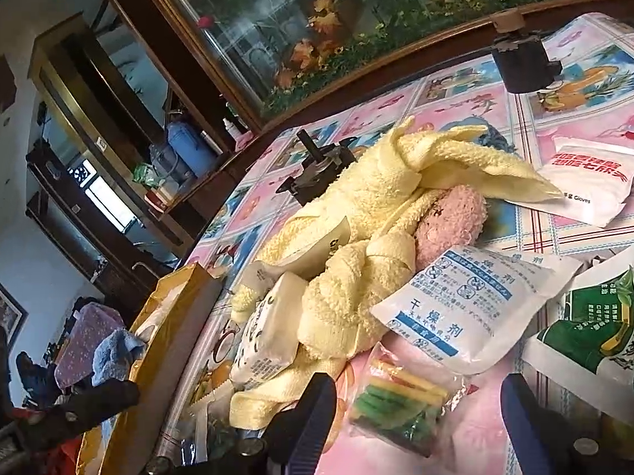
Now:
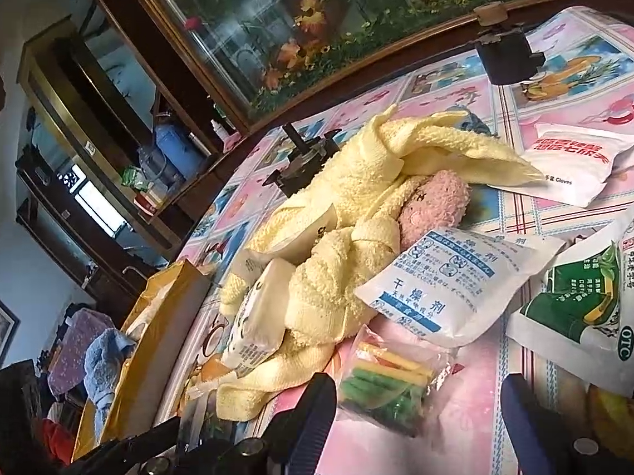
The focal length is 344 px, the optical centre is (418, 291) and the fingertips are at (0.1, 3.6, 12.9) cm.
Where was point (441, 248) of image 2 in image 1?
[458, 268]
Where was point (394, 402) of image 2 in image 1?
[410, 423]
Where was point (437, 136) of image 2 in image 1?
[456, 151]
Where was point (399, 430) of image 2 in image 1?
[413, 450]
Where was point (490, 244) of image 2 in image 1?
[508, 265]
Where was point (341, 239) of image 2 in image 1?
[355, 254]
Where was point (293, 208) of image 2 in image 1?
[306, 217]
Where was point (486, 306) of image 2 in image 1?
[503, 329]
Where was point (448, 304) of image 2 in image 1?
[465, 328]
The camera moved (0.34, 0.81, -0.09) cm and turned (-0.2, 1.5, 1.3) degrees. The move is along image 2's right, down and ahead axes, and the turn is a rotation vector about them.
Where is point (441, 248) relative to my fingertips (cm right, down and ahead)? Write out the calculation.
In image 1: (458, 268)
Lens distortion: small
With the camera's turn undone = (458, 268) rotated by (0.2, -1.5, -1.3) degrees = (448, 266)
Parallax in y = 266 - 248 = 18 px
Pixels from centre = 266 - 291 = -25 px
Depth = (focal length × move down - pixels from centre × move ahead) / parallax = (344 × 0.81 - (-25) × (-0.09)) / 18 = (278.64 - 2.25) / 18 = 276.39 / 18 = 15.4 cm
Right of the camera = (x - centre x) × depth / focal length = (441 - 418) × 15.4 / 344 = 1.0 cm
Down from the camera = (y - centre y) × depth / focal length = (248 - 291) × 15.4 / 344 = -1.9 cm
From the fingertips = (right, down, depth) - fingertips = (1.0, -1.9, 15.4) - (0.1, 3.6, 12.9) = (0.9, -5.5, 2.5) cm
If I closed now, would that point be between the fingertips? no
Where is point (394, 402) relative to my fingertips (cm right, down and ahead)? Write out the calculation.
In image 1: (410, 423)
Lens distortion: too large to triangulate
Depth by eye ≈ 13.4 cm
Right of the camera ≈ -0.9 cm
Down from the camera ≈ 4.5 cm
From the fingertips = (right, down, depth) - fingertips = (-0.9, 4.5, 13.4) - (0.1, 3.6, 12.9) = (-1.0, 0.9, 0.5) cm
If I closed now, would that point be between the fingertips? yes
